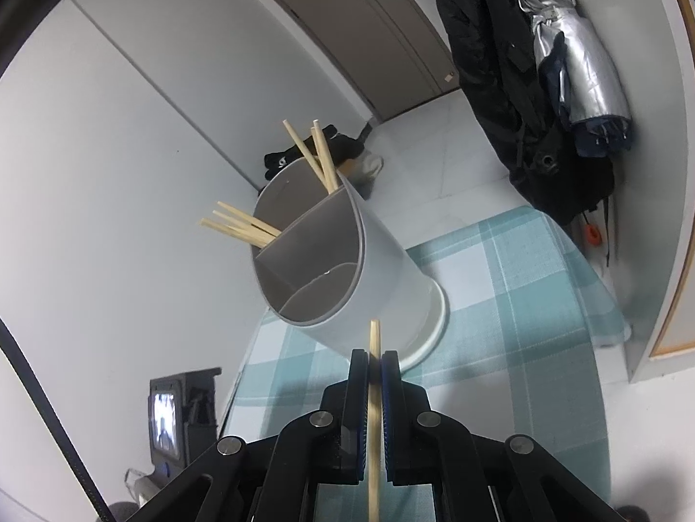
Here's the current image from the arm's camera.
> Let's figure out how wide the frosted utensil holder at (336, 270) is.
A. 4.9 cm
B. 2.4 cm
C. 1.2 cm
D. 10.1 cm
D
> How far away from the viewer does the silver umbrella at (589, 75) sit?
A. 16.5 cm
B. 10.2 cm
A
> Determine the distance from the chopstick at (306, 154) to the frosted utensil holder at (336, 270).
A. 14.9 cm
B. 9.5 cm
B
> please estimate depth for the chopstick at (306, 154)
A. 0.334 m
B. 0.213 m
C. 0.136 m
B
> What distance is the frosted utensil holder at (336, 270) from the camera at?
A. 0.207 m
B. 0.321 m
A
